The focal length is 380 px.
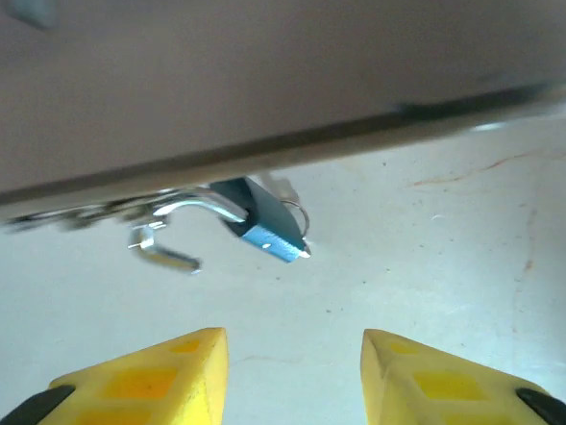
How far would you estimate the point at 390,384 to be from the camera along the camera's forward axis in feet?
0.230

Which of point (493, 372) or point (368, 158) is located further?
point (368, 158)

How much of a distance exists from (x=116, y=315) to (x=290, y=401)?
3.07 inches

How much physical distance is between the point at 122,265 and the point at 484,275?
0.130 m

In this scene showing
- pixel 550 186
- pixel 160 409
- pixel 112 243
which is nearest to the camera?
pixel 160 409

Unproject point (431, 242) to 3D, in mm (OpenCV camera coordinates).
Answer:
(48, 10, 120)

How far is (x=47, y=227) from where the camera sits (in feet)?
0.489

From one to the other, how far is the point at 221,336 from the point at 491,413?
0.055 metres

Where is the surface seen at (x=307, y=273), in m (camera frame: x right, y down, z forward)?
(0.008, 0.021, 0.132)

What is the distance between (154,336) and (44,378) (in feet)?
0.214

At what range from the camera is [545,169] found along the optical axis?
0.108 meters

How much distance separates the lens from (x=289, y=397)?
14.8 centimetres

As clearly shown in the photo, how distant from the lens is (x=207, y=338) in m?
0.085

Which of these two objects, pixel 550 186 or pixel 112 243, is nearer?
pixel 550 186

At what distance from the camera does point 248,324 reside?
5.61 inches

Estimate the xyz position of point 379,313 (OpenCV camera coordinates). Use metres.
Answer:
(0.033, 0.035, 0.131)

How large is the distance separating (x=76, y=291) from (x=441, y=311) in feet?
0.462

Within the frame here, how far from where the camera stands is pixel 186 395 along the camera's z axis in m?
0.064

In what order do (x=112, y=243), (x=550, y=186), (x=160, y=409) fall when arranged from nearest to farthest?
1. (x=160, y=409)
2. (x=550, y=186)
3. (x=112, y=243)

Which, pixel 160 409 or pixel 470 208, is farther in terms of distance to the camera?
pixel 470 208

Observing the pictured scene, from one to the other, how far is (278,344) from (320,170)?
0.068 meters

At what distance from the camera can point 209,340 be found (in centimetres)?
8.3

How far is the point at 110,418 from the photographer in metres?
0.061
